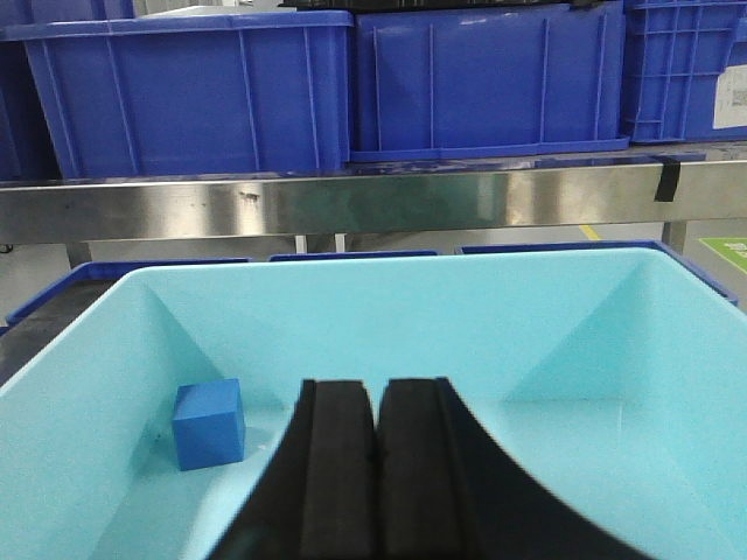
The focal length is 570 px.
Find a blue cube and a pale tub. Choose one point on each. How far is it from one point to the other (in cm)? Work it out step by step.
Blue cube: pixel (207, 425), depth ~ 31.7 cm
Pale tub: pixel (584, 303), depth ~ 35.0 cm
Offset across the image ~ 22.8 cm
Depth offset = 35.0 - 31.7 = 3.3 cm
Distance = sqrt(offset across the image**2 + depth offset**2) = sqrt(22.8**2 + 3.3**2) = 23.0 cm
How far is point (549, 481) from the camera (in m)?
0.305
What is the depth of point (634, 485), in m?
0.299
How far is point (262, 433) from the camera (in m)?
0.353
